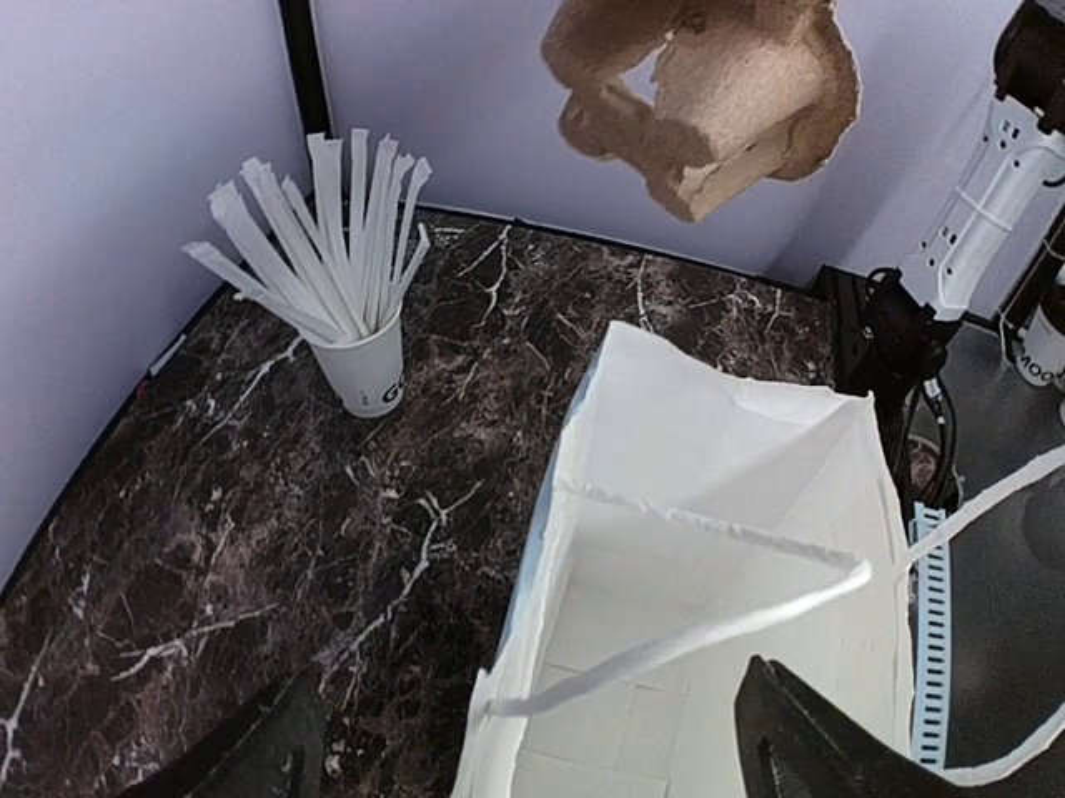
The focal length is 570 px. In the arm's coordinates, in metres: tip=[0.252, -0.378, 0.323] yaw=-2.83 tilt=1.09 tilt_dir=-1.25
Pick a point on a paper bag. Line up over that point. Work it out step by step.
Paper bag: at (716, 482)
Going straight down, the gripper lands at: (533, 766)
Gap right in the image ≈ 0.085 m
Gap up in the image ≈ 0.111 m
Image right, in the arm's axes = (cos(yaw), sin(yaw)) = (cos(-2.83), sin(-2.83)) = (-0.952, -0.307)
Image up, in the arm's axes = (-sin(yaw), cos(yaw)) = (0.307, -0.952)
Move = gap right · image right + gap up · image up = 0.085 · (-0.952, -0.307) + 0.111 · (0.307, -0.952) = (-0.047, -0.132) m
Goal = tip + move = (0.252, -0.378) + (-0.047, -0.132) = (0.205, -0.510) m
Distance to move = √((-0.047)² + (-0.132)²) = 0.140 m
Lined up to begin with (within 0.02 m)? 0.140 ≥ 0.02, so no
